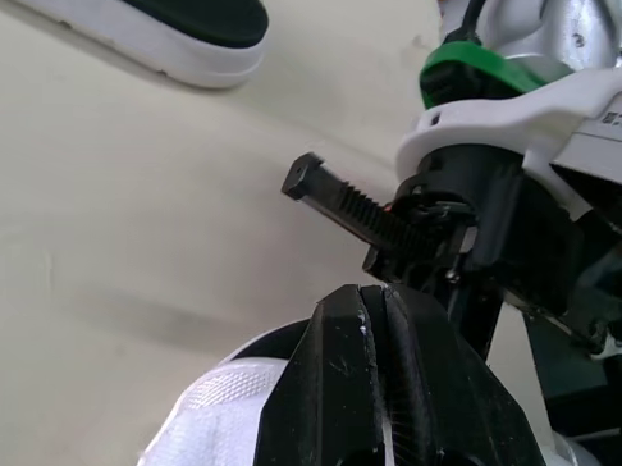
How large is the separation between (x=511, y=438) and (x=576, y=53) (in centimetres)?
14.0

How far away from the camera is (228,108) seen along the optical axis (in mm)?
260

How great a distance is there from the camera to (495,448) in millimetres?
59

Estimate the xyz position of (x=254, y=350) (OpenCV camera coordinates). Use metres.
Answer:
(-0.017, 0.035, 0.147)

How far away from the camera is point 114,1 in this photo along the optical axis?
225 mm

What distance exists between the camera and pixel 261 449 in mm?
61

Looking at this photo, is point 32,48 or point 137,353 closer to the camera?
point 137,353

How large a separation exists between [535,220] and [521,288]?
0.02 meters

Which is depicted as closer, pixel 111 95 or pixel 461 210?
pixel 461 210

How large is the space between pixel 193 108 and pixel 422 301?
0.19 meters

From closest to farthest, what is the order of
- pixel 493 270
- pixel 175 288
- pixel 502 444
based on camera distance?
pixel 502 444 → pixel 493 270 → pixel 175 288

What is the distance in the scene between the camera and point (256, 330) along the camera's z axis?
18.9 centimetres

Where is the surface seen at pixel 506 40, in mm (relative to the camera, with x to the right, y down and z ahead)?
(63, -62, 163)

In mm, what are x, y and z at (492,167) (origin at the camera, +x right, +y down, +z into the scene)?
(51, -19, 142)

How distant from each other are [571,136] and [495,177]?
2.5 centimetres

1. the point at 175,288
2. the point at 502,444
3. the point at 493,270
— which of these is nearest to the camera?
the point at 502,444

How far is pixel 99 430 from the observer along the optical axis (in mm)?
146

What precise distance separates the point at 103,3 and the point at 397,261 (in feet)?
0.56

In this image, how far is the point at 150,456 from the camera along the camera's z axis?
0.410ft

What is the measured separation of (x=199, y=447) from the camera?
0.12 metres

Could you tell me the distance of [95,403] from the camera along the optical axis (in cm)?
15.0

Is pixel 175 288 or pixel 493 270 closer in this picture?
pixel 493 270
